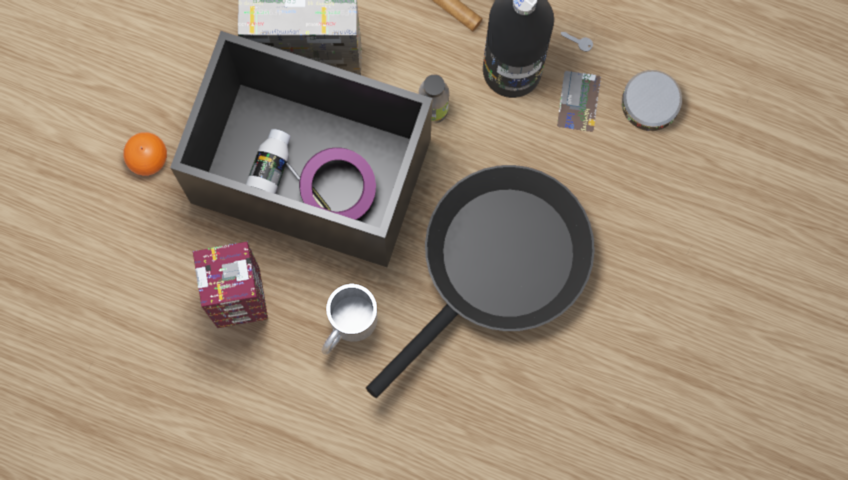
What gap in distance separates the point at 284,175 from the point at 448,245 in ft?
0.85

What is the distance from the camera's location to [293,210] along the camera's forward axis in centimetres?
237.0

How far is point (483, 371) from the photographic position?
2.53 m

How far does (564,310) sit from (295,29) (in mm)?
542

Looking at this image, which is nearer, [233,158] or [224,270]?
[224,270]

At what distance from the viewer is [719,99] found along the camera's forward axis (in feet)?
8.57

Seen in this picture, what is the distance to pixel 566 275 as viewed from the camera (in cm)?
255.6

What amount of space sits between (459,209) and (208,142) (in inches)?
14.64

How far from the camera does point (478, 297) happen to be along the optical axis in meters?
2.55

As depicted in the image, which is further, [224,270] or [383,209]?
[383,209]

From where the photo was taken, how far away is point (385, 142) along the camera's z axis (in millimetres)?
2594

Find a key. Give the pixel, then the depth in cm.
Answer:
[581, 43], 262.4 cm

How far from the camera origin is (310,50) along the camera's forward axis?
2.47 m

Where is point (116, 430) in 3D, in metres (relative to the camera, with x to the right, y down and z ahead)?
(-0.433, 0.269, 2.514)

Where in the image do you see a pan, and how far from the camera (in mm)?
[502,256], 2561 mm

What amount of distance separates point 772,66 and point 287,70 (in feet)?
2.37

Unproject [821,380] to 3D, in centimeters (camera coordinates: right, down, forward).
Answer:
(56.4, 20.0, 253.2)

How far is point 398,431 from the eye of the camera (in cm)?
251.5
